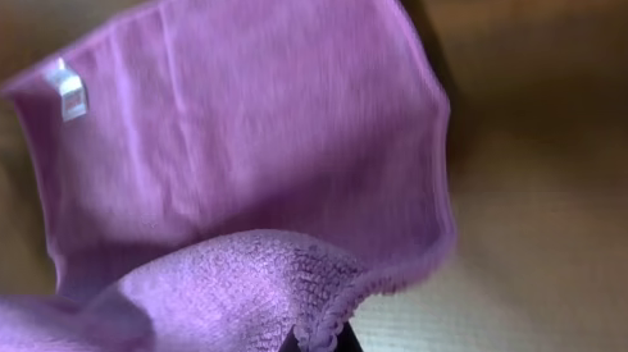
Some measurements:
Along the camera's viewing axis, the point at x=623, y=50 is 15.5 cm out.
When the point at x=547, y=263 and the point at x=380, y=23 are compared by camera distance, the farther is the point at x=380, y=23.
Depth-wise, of the point at x=423, y=45 and the point at x=569, y=174, the nearer is the point at x=569, y=174.
In camera coordinates, the point at x=627, y=135 has a depth of 15.3 cm.
The distance from the camera to the point at x=451, y=16 is 18.5 cm.
